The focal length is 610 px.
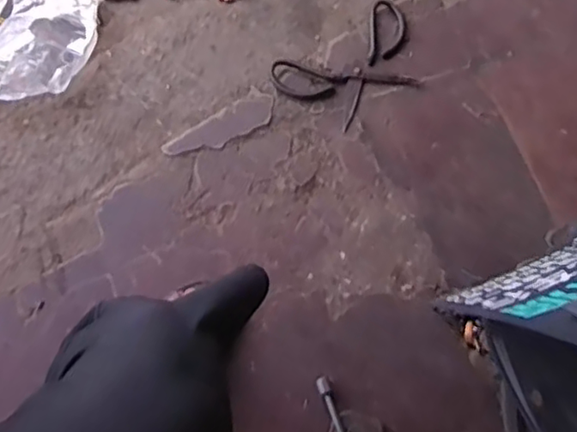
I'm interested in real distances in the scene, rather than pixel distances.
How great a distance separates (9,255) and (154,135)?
250 millimetres

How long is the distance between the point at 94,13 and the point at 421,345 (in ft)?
2.302

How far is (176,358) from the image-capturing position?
35.9 centimetres

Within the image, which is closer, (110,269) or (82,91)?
(110,269)

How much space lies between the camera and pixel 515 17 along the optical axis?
0.934 meters

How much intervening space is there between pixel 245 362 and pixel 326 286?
141 mm

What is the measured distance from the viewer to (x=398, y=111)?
87.6 cm

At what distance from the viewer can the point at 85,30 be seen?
0.956 m

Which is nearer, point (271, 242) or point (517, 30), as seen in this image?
point (271, 242)

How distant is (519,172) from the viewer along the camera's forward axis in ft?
2.750

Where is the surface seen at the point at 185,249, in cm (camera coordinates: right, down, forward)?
(-13.8, 4.3, 82.7)

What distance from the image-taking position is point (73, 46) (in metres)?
0.951

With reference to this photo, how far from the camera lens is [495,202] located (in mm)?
830

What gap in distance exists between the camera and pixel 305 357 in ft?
2.619

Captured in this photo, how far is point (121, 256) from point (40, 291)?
0.111 metres

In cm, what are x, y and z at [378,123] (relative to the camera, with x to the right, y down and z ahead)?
(12.9, -13.4, 87.3)

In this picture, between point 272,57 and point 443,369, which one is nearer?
point 443,369

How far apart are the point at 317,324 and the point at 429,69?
405 mm

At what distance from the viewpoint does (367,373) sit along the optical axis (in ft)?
2.612

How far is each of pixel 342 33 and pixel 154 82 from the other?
29.4cm

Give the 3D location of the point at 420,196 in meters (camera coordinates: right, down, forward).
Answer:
(0.183, -0.028, 0.852)
